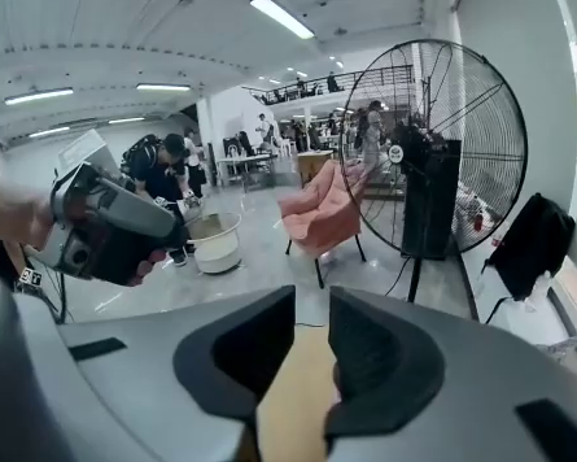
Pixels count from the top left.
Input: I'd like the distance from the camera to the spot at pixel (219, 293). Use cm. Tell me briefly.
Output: Looking through the camera, the spot at pixel (219, 293) is about 174.8 centimetres away.
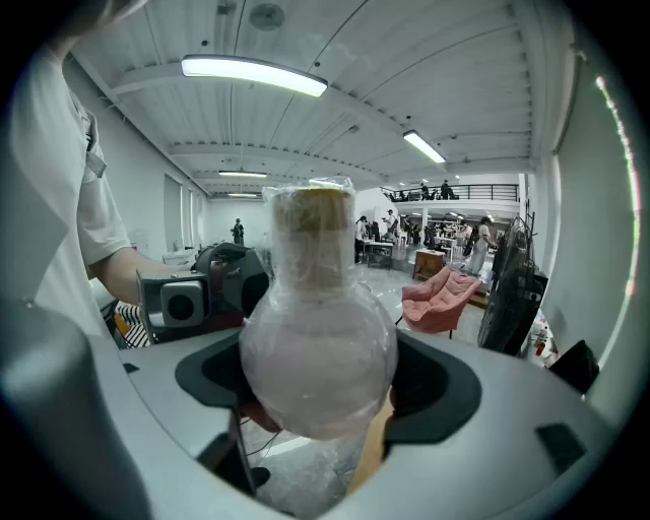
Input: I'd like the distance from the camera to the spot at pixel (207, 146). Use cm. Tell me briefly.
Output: Looking through the camera, the spot at pixel (207, 146) is about 229.9 centimetres away.
